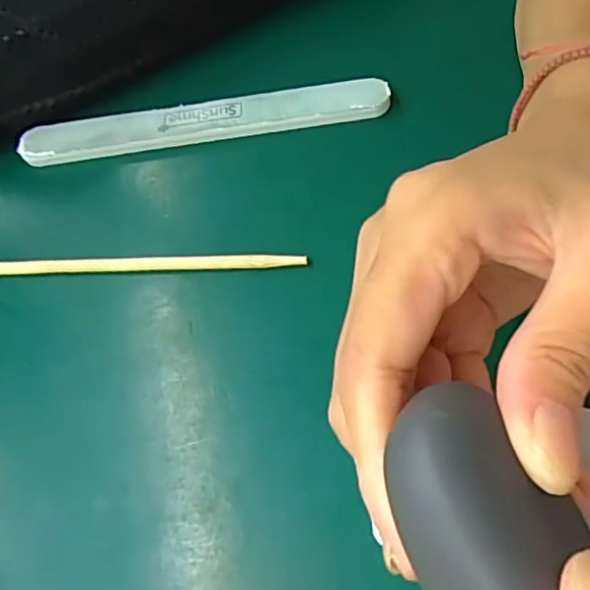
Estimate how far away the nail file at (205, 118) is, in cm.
28.7
